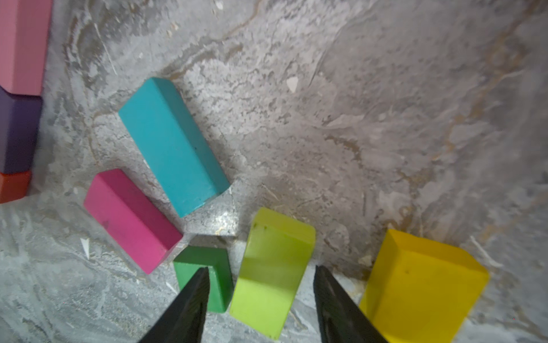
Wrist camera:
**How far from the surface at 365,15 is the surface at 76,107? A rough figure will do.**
Approximately 0.17 m

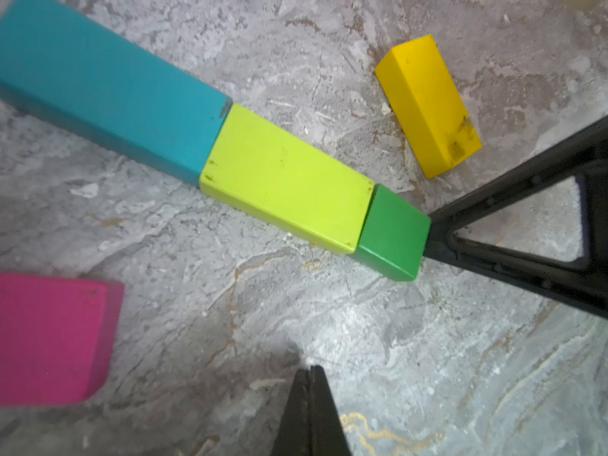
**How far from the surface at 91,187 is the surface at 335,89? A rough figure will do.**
Approximately 0.10 m

